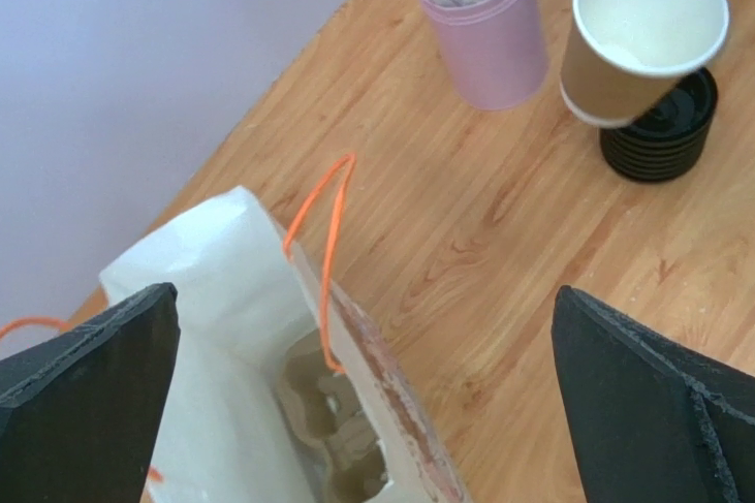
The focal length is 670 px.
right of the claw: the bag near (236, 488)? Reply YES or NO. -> NO
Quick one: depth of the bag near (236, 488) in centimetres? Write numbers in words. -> forty-four centimetres
